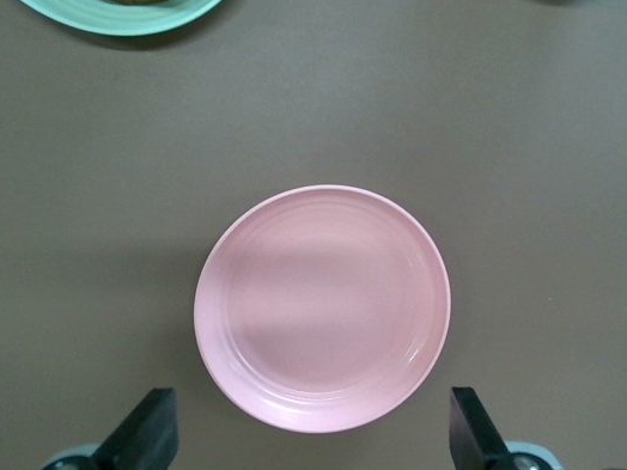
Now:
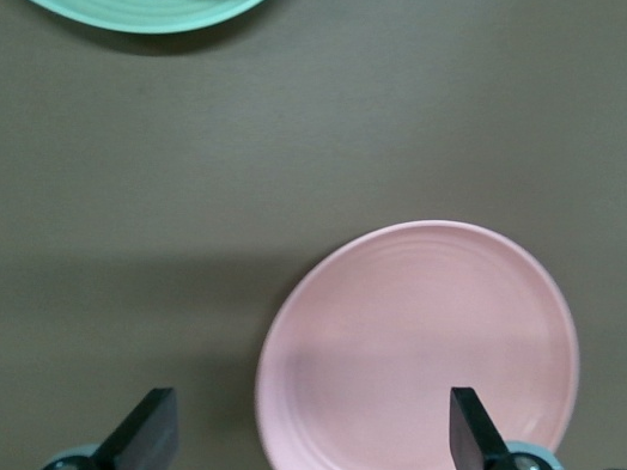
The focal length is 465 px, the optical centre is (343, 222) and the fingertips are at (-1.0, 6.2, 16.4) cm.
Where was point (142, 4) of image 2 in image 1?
[118, 11]
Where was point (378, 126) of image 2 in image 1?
[301, 110]
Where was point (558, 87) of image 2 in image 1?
[451, 85]
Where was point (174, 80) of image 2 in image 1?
[141, 72]
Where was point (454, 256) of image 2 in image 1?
[356, 216]
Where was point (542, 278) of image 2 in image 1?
[426, 238]
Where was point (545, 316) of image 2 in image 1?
[429, 269]
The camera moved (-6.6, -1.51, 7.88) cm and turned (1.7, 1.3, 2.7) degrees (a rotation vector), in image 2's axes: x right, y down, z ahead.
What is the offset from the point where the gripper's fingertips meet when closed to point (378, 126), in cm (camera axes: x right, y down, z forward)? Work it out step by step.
In image 1: (301, 110)
Lens distortion: small
Without the rotation = (301, 110) rotated by (-1.7, -1.3, -2.7) degrees = (286, 127)
Disparity in x = 286 - 378 = -92 px
Pixels from centre = 286 - 343 = -57 px
Depth = (focal length * move right - pixels from centre * move ahead) / disparity = (465 * (-6.6) - (-57) * 7.88) / (-92) = (-3069 - (-449.16)) / (-92) = -2619.84 / (-92) = 28.5 cm
Right of the camera = (x - centre x) * depth / focal length = (378 - 343) * 28.5 / 465 = 2.1 cm
Down from the camera = (y - centre y) * depth / focal length = (126 - 222) * 28.5 / 465 = -5.9 cm
From the fingertips = (right, down, depth) - fingertips = (2.1, -5.9, 28.5) - (-1.0, 6.2, 16.4) = (3.1, -12.1, 12.1) cm
If I closed now, would that point be between the fingertips? no
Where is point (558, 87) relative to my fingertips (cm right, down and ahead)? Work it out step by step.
In image 1: (451, 85)
Lens distortion: small
Without the rotation = (451, 85) rotated by (-1.7, -1.3, -2.7) degrees = (433, 96)
Disparity in x = 433 - 558 = -125 px
Pixels from centre = 433 - 343 = 90 px
Depth = (focal length * move right - pixels from centre * move ahead) / disparity = (465 * (-6.6) - 90 * 7.88) / (-125) = (-3069 - 709.2) / (-125) = -3778.2 / (-125) = 30.2 cm
Right of the camera = (x - centre x) * depth / focal length = (558 - 343) * 30.2 / 465 = 14.0 cm
Down from the camera = (y - centre y) * depth / focal length = (87 - 222) * 30.2 / 465 = -8.8 cm
From the fingertips = (right, down, depth) - fingertips = (14.0, -8.8, 30.2) - (-1.0, 6.2, 16.4) = (15.0, -15.0, 13.8) cm
If I closed now, would that point be between the fingertips? no
